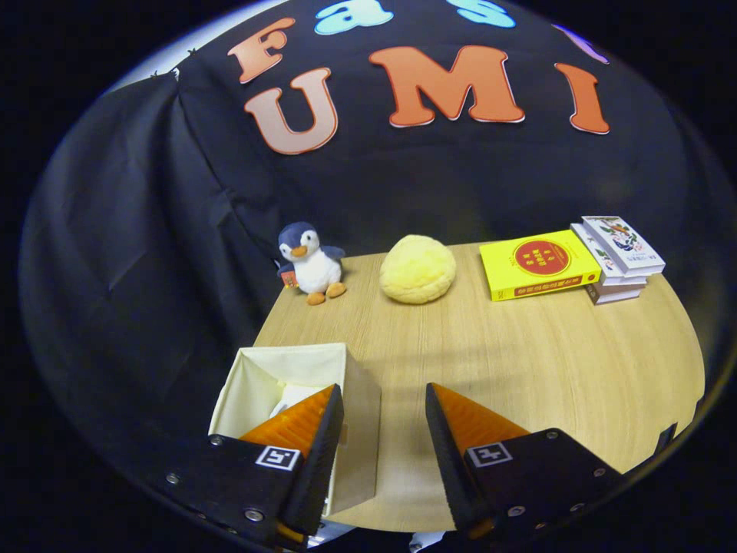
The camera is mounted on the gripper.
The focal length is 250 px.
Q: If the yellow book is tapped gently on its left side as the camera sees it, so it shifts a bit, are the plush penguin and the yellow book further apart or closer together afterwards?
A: further apart
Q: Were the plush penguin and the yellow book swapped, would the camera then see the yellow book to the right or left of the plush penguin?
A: left
